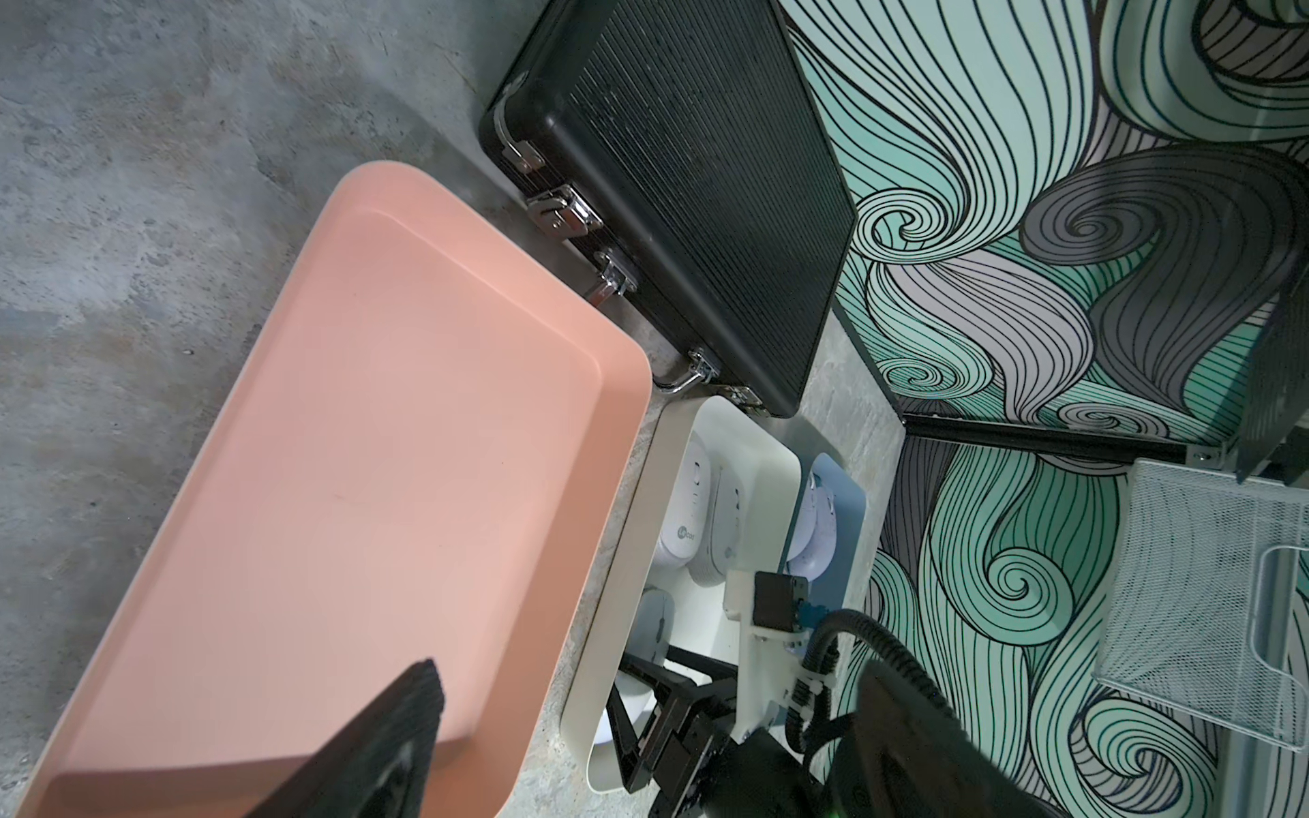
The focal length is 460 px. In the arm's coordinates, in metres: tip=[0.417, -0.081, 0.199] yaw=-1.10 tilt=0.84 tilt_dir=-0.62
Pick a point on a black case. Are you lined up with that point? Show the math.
Black case: pixel (656, 106)
Spot straight below the gripper: (379, 492)
Gap right in the picture: about 0.125 m
Gap up in the picture: about 0.186 m
Picture right, in the arm's axes = (cos(yaw), sin(yaw)) = (cos(-1.10), sin(-1.10)) = (0.454, -0.891)
Picture up, in the arm's axes = (-sin(yaw), cos(yaw)) = (0.891, 0.454)
Move = gap right * picture right + gap up * picture up = 0.125 * (0.454, -0.891) + 0.186 * (0.891, 0.454) = (0.222, -0.027) m
Target = tip + move = (0.417, -0.081) + (0.222, -0.027) = (0.639, -0.108) m
Length of the move = sqrt(0.222^2 + (-0.027)^2) = 0.224 m
Lined up (within 0.02 m)? 0.224 >= 0.02, so no
